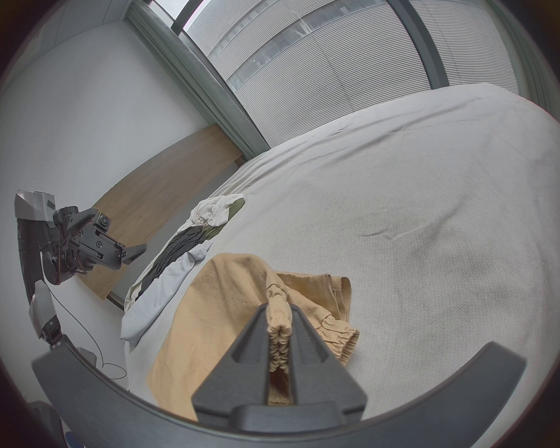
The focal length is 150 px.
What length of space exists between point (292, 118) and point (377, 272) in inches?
49.52

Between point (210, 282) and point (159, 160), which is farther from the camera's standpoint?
point (159, 160)

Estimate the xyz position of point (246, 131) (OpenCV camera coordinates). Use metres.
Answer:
(-0.277, -0.769, 1.145)

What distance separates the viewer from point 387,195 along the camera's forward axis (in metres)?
0.182

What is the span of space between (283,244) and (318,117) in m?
1.119

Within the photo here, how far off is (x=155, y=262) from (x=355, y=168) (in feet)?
2.271

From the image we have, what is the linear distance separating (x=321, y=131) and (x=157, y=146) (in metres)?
1.117

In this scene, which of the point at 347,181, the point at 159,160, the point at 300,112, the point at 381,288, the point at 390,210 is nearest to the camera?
the point at 381,288

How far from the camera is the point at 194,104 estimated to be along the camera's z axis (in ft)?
3.492

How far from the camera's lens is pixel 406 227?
5.36 inches

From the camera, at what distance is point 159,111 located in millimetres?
855

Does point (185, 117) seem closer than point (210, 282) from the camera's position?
No

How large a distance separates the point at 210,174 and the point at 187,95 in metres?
0.840

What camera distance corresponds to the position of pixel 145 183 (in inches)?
29.33

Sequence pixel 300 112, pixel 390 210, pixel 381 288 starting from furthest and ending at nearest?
1. pixel 300 112
2. pixel 390 210
3. pixel 381 288

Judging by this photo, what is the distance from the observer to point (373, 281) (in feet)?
0.400

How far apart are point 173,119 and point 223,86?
19.60 inches

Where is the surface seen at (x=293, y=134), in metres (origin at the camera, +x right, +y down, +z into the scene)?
(0.113, -0.714, 1.133)

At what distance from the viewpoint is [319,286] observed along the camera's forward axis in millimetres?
130

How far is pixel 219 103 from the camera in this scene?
98.8 cm

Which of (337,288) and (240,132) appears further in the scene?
(240,132)

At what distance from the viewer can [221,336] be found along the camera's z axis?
0.412 feet

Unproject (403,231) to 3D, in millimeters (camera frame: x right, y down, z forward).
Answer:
(129, 8, 135)
